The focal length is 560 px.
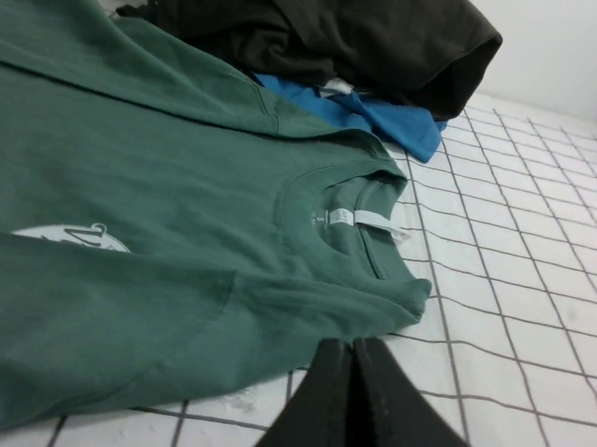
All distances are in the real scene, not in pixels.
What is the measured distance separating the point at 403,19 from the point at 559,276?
0.290 metres

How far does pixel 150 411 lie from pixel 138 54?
0.359 m

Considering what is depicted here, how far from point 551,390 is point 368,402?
29.6 cm

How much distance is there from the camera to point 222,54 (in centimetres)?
59.3

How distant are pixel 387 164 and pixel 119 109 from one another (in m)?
0.232

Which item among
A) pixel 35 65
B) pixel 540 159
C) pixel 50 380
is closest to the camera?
pixel 50 380

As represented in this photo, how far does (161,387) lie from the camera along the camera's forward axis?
0.268 meters

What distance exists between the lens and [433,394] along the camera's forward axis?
12.25 inches

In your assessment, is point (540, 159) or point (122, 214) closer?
point (122, 214)

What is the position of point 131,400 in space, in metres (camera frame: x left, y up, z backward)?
(0.075, -0.080, -0.259)

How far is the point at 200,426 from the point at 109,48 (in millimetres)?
391

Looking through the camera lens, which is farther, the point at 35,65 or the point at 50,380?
the point at 35,65

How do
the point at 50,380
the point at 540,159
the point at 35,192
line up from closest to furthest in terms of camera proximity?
the point at 50,380 < the point at 35,192 < the point at 540,159

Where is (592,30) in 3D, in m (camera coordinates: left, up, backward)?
(-0.364, 0.240, -0.684)

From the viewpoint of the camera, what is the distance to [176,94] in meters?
0.520

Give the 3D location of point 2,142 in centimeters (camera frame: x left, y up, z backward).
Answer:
(20.4, 5.6, -40.7)

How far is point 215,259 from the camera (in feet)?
1.184

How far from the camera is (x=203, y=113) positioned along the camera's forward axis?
51.2 cm

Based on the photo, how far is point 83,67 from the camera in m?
0.519

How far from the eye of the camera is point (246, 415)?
27.4 centimetres

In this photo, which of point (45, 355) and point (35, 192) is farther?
point (35, 192)

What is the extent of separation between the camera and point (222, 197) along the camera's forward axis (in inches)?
16.53

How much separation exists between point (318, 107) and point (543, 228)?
24.7 cm
